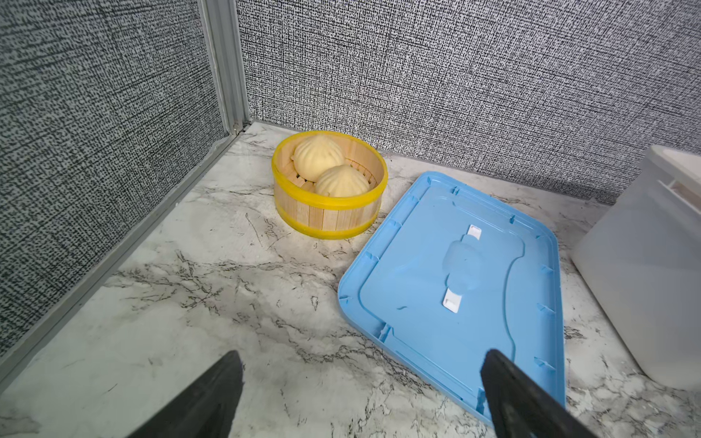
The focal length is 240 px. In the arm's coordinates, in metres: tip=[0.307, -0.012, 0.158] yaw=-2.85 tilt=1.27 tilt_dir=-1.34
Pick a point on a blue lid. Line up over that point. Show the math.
Blue lid: pixel (449, 288)
Going straight down, the gripper lands at: (324, 433)
Offset right in the image ≈ 0.144 m
Offset up in the image ≈ 0.138 m
Image right, in the arm's axes = (cos(yaw), sin(yaw)) = (cos(-2.85), sin(-2.85)) = (-0.958, -0.287)
Image up, in the arm's axes = (-sin(yaw), cos(yaw)) = (0.287, -0.958)
Move = offset right · image right + offset up · image up = 0.144 · (-0.958, -0.287) + 0.138 · (0.287, -0.958) = (-0.098, -0.174) m
Target = tip + move = (0.307, -0.012) + (-0.098, -0.174) = (0.209, -0.186) m
Distance to move = √((-0.098)² + (-0.174)²) = 0.200 m
Lined up to begin with (within 0.02 m)? 0.200 ≥ 0.02, so no
